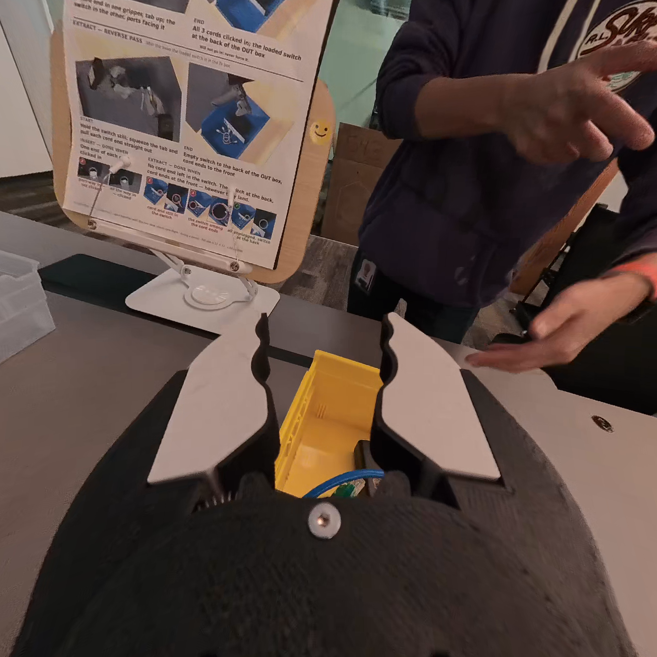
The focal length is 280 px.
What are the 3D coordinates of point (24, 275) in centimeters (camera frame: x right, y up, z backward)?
(-37.7, 6.6, -34.2)

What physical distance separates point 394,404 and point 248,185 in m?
0.339

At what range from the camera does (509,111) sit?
30.4cm

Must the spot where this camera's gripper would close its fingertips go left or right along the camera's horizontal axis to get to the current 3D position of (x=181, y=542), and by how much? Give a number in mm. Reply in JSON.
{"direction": "left", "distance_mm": 24}

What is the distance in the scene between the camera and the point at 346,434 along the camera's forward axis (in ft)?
1.151

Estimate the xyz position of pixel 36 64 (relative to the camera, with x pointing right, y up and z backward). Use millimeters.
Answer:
(-2303, 2082, -2171)

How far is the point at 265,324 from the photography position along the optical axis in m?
0.123

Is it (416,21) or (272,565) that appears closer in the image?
(272,565)

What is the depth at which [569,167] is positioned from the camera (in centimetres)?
41.7

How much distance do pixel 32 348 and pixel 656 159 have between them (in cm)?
90.6

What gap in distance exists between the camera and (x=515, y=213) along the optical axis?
46.3 cm

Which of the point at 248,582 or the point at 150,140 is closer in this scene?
the point at 248,582

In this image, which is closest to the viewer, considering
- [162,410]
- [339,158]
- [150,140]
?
[162,410]

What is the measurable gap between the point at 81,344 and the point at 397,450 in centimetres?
46.8

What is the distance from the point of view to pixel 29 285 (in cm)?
32.8

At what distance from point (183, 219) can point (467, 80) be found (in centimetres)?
39.1

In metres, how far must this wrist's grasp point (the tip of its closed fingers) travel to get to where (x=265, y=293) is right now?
0.431

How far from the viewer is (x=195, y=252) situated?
1.128 feet

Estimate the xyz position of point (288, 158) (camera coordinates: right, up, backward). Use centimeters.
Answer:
(-4.6, 19.7, -31.8)

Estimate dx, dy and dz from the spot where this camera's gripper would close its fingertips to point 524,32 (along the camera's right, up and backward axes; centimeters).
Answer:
(26.1, 38.4, -21.9)

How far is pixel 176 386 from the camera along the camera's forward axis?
0.085 metres

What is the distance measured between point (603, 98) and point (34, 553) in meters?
0.598

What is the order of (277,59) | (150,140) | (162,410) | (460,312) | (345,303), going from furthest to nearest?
1. (345,303)
2. (460,312)
3. (150,140)
4. (277,59)
5. (162,410)

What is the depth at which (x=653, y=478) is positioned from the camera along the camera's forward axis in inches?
16.06

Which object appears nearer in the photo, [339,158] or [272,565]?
[272,565]

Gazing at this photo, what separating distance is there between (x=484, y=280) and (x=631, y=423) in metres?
0.386

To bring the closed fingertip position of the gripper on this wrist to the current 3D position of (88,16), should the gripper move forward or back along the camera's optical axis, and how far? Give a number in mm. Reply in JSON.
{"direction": "forward", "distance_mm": 153}
